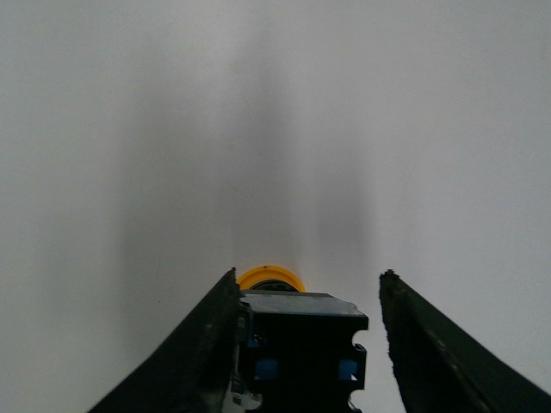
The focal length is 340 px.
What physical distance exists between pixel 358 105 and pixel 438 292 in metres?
0.109

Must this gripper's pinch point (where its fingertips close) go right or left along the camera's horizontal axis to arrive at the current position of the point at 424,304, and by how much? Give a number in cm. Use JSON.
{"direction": "right", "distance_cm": 2.7}

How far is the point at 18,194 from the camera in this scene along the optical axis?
0.487 feet

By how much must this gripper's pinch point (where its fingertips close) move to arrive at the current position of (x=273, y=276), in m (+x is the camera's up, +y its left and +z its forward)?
(-0.010, 0.010, 0.063)

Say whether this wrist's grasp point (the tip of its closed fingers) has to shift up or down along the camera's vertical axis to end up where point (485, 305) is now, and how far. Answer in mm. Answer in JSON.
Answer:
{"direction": "down", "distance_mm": 30}

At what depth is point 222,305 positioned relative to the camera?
81 millimetres

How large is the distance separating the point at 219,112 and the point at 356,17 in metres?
0.096

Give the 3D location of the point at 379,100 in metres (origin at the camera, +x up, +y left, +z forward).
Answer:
(0.061, -0.057, 0.187)

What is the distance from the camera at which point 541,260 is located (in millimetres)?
200

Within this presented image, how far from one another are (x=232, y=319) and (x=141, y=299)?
8.5cm

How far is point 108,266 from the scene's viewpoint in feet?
0.502

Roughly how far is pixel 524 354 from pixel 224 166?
0.642 ft

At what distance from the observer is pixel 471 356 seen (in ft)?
0.218

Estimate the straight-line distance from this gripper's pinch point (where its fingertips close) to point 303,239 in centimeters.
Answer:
7.1

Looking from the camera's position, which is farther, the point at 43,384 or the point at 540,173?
the point at 540,173

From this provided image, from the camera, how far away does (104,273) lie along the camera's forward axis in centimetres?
15.2

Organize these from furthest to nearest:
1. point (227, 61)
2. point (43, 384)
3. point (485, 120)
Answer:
point (485, 120) > point (227, 61) > point (43, 384)

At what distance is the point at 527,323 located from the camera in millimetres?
194

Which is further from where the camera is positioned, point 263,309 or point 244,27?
point 244,27

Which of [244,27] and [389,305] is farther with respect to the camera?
[244,27]

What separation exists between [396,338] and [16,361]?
153mm

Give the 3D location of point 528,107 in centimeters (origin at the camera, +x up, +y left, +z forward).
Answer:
(6.4, -15.4, 20.7)

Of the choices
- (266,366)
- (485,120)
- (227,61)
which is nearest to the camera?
(266,366)

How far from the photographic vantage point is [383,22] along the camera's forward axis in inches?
7.56

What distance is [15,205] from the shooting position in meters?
0.148

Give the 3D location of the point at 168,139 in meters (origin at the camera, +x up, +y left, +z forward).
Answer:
(0.034, 0.051, 0.163)

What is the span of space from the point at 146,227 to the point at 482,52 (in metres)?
0.215
